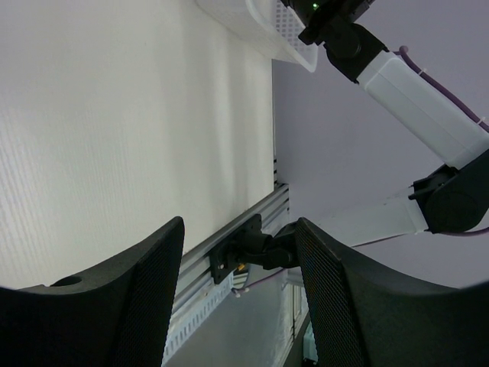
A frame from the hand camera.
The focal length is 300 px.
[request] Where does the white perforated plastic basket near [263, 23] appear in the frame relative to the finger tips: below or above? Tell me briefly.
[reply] In the frame, the white perforated plastic basket near [263, 23] is above the finger tips.
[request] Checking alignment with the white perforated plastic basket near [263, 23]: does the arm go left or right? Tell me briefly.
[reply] I'd say right.
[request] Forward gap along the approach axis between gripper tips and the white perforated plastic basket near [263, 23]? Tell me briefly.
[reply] 14 inches or so.
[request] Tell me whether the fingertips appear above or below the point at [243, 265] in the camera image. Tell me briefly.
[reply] In the camera image, the fingertips are above the point at [243, 265].
